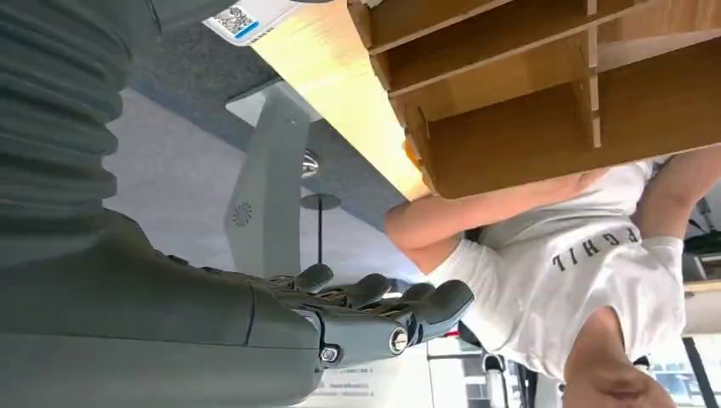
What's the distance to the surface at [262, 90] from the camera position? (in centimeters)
140 cm
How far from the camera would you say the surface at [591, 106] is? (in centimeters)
19 cm
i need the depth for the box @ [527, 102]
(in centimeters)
24 cm
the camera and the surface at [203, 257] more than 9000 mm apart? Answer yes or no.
no
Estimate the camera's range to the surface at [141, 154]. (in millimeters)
1858 mm
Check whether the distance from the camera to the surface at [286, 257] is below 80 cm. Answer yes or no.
no
